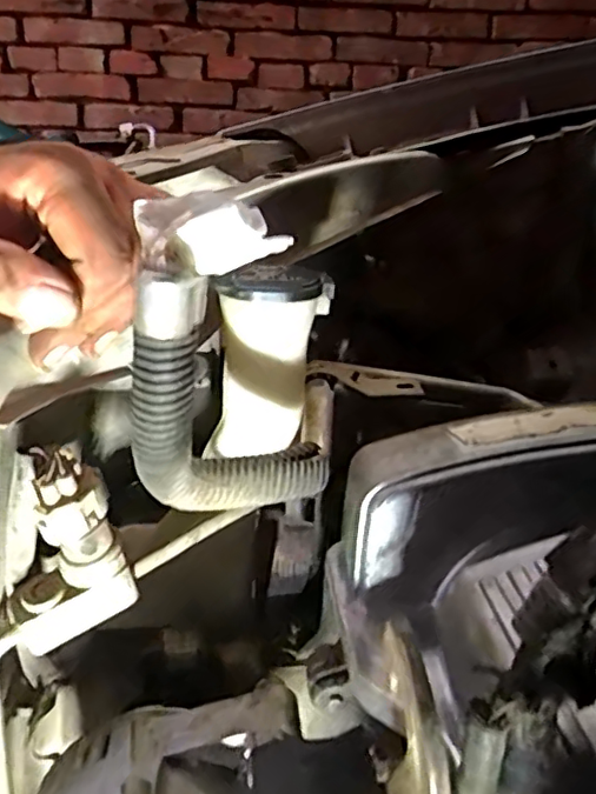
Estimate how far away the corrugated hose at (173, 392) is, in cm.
25.4
